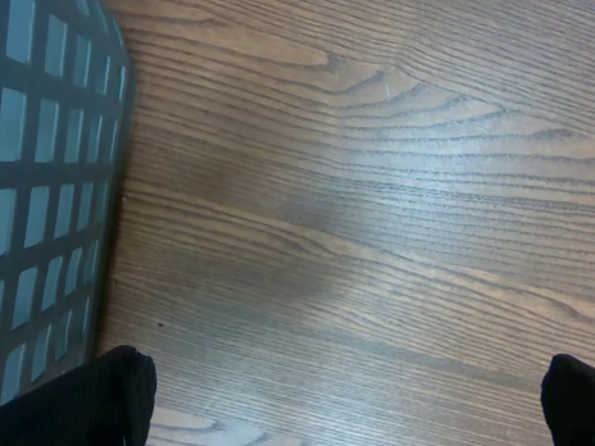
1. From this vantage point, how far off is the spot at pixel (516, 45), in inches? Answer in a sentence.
The range from the camera to the spot at pixel (516, 45) is 11.1 inches.
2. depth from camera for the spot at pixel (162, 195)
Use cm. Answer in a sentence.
The spot at pixel (162, 195) is at a depth of 30.9 centimetres.
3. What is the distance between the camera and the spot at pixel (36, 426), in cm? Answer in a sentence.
Measured from the camera, the spot at pixel (36, 426) is 6.8 centimetres away.
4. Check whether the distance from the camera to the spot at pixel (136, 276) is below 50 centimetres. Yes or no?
Yes.
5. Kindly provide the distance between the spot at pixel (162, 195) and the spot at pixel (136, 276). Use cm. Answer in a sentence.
The distance separating the spot at pixel (162, 195) and the spot at pixel (136, 276) is roughly 6.2 centimetres.
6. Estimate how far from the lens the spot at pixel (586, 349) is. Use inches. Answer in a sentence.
In camera coordinates, the spot at pixel (586, 349) has a depth of 11.9 inches.
